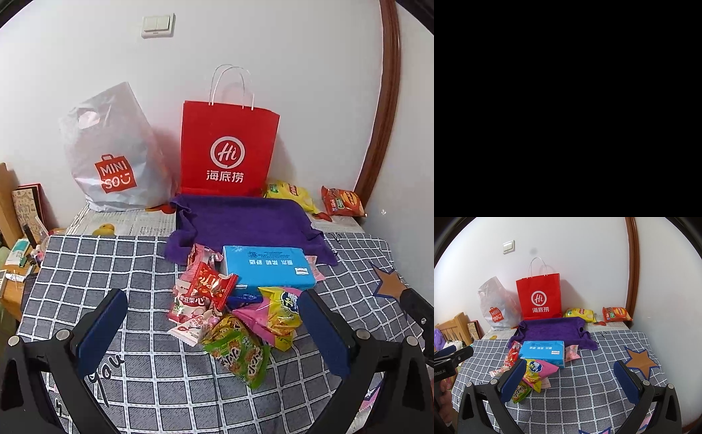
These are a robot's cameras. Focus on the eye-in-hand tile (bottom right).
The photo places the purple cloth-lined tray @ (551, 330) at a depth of 52.3 cm.
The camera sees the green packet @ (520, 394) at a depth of 21.9 cm.
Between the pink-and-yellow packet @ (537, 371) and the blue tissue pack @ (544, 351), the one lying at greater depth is the blue tissue pack.
